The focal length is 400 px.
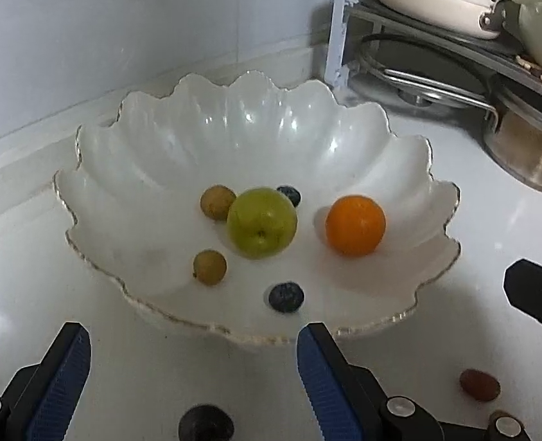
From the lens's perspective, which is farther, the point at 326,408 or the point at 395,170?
the point at 395,170

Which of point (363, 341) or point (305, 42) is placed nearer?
point (363, 341)

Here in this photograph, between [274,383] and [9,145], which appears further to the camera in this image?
[9,145]

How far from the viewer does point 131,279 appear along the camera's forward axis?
22.2 cm

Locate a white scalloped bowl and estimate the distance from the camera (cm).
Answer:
[404,171], 31.9 cm

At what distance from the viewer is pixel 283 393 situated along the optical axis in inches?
8.66

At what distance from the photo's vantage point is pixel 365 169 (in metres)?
0.348

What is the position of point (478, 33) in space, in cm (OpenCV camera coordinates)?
(25.0, -20.9, 37.5)

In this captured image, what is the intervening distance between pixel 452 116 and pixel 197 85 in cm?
38.0

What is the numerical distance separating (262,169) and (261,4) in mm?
223

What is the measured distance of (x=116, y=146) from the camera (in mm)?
298

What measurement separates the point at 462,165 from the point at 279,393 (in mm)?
346

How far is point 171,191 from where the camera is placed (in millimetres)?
322

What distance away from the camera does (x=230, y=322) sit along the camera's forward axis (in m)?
0.236

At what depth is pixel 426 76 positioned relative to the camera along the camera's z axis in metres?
0.532

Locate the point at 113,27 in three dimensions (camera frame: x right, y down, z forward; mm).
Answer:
(-135, -177, 308)

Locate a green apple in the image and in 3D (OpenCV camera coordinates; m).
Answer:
(261, 220), at (-0.006, 0.000, 0.257)

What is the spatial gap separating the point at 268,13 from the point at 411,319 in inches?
14.97

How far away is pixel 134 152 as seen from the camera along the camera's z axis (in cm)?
31.1
